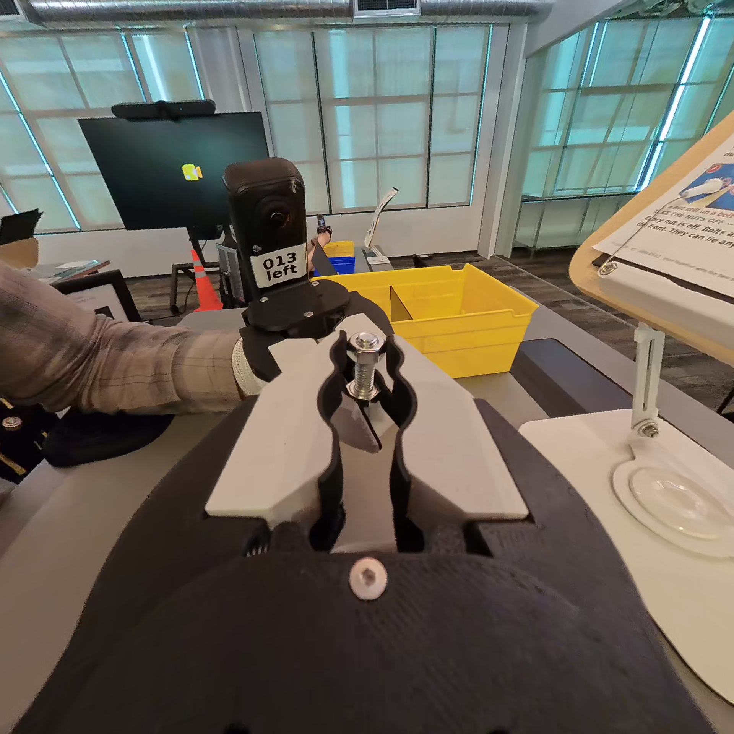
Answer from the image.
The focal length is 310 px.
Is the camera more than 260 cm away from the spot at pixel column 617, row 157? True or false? True.
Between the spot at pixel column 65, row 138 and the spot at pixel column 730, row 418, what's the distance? 698 cm.
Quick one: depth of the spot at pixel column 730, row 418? 165 cm.
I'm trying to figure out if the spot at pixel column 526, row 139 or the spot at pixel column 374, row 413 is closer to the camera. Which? The spot at pixel column 374, row 413.
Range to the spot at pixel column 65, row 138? 392 cm.
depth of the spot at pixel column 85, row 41 351 cm.
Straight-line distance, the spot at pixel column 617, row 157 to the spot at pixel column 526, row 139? 156 cm.
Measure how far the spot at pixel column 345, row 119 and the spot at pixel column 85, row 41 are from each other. 303 cm.
